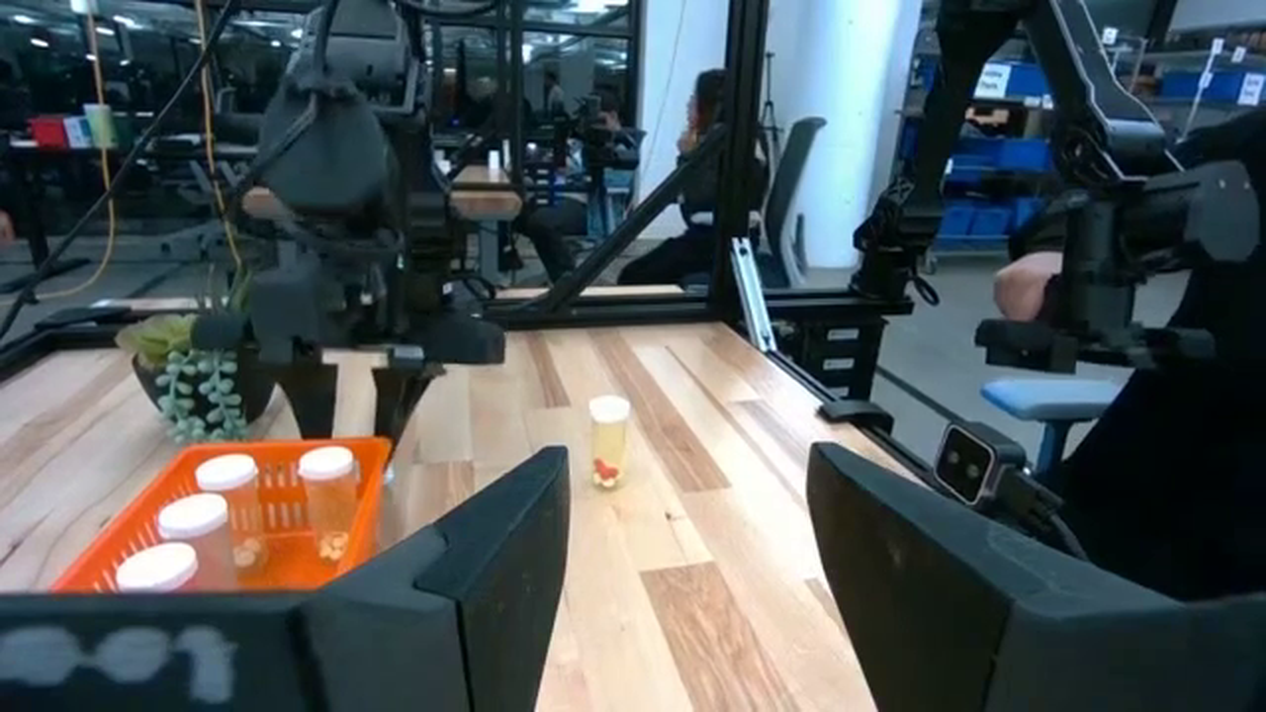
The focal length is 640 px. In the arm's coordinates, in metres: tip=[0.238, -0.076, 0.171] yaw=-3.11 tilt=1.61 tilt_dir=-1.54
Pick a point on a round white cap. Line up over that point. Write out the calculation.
Round white cap: at (226, 471)
Spot straight below the gripper: below the image
Gap right in the image ≈ -0.218 m
Gap up in the image ≈ 0.197 m
Image right, in the arm's axes = (cos(yaw), sin(yaw)) = (cos(-3.11), sin(-3.11)) = (-1.000, -0.032)
Image up, in the arm's axes = (-sin(yaw), cos(yaw)) = (0.032, -1.000)
Move = gap right × image right + gap up × image up = -0.218 × (-1.000, -0.032) + 0.197 × (0.032, -1.000) = (0.224, -0.190) m
New position = tip + move = (0.238, -0.076) + (0.224, -0.190) = (0.462, -0.266) m
Length of the move = √(0.224² + (-0.190)²) = 0.294 m
Lined up before moving (within 0.02 m)? 0.294 ≥ 0.02, so no
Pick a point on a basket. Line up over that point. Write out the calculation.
Basket: at (297, 572)
Spot straight below the gripper: below the image
Gap right in the image ≈ -0.189 m
Gap up in the image ≈ 0.199 m
Image right, in the arm's axes = (cos(yaw), sin(yaw)) = (cos(-3.11), sin(-3.11)) = (-1.000, -0.032)
Image up, in the arm's axes = (-sin(yaw), cos(yaw)) = (0.032, -1.000)
Move = gap right × image right + gap up × image up = -0.189 × (-1.000, -0.032) + 0.199 × (0.032, -1.000) = (0.195, -0.193) m
New position = tip + move = (0.238, -0.076) + (0.195, -0.193) = (0.433, -0.269) m
Length of the move = √(0.195² + (-0.193)²) = 0.274 m
Lined up before moving (within 0.02 m)? 0.274 ≥ 0.02, so no
